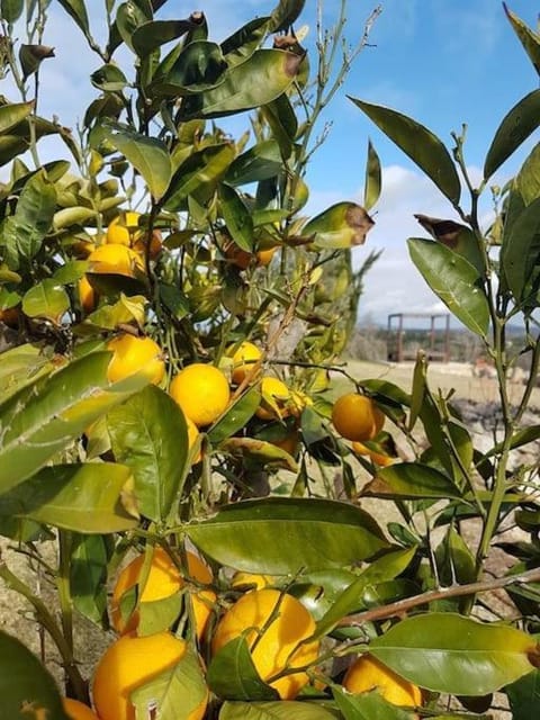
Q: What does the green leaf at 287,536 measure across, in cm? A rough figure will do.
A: 4 centimetres
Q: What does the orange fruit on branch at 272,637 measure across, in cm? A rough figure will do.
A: 7 centimetres
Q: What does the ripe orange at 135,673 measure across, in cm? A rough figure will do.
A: 6 centimetres
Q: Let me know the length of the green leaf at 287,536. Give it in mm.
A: 116 millimetres
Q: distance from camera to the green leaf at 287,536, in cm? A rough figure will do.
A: 60 centimetres
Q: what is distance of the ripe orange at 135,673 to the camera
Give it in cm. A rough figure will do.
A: 58 centimetres
